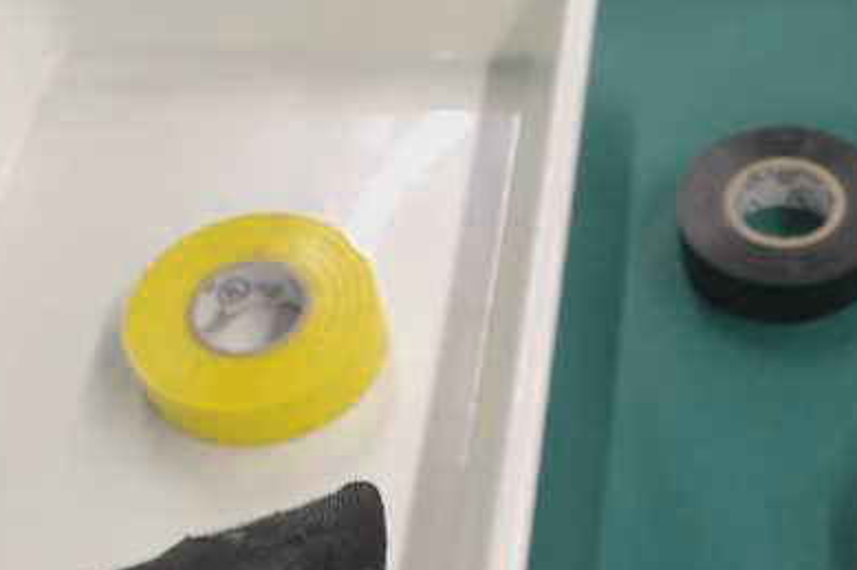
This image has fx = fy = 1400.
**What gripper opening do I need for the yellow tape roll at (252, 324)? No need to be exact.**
7 cm, roughly.

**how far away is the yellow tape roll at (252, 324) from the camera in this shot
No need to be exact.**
That's 43 cm.

